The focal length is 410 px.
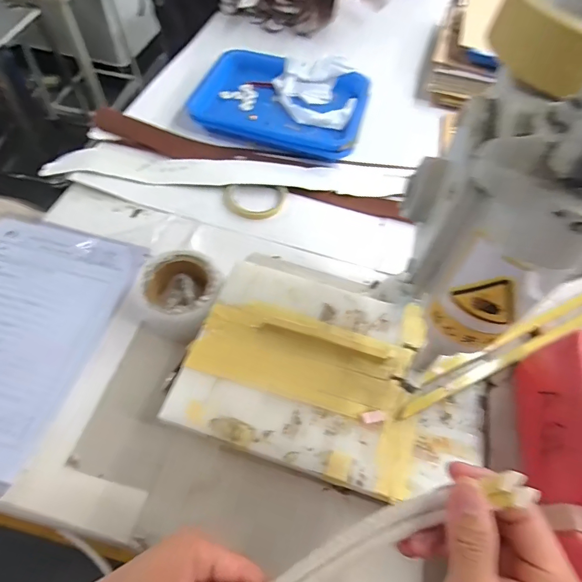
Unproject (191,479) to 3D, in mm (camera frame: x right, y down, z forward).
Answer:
(-98, 184, 399)

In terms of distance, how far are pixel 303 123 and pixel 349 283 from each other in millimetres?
304

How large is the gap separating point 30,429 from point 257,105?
0.586 metres

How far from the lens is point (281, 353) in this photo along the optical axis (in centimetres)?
42.6

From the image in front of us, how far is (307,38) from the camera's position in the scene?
86.2cm

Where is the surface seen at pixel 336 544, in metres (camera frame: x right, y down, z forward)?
(0.028, 0.154, 0.248)

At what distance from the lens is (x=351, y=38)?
2.833 feet

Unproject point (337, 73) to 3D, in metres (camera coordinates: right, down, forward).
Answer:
(0.084, -0.392, 0.733)

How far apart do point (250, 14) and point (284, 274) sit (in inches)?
26.82

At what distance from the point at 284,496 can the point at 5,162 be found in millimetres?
1675

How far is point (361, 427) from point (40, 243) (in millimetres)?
468

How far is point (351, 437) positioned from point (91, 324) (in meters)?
0.325

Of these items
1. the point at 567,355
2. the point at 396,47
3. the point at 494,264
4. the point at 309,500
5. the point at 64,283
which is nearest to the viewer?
the point at 494,264

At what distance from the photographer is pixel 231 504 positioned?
387 millimetres

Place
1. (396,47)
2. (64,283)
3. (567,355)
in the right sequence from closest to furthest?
(567,355) → (64,283) → (396,47)

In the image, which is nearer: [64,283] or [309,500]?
[309,500]

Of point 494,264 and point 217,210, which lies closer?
point 494,264

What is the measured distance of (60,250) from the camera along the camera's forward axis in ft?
1.760

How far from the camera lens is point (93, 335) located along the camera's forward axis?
1.557 ft

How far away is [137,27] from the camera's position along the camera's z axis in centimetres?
160.8

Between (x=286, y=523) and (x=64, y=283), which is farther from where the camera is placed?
(x=64, y=283)

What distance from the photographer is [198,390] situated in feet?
1.288

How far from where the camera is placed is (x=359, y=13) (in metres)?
0.869
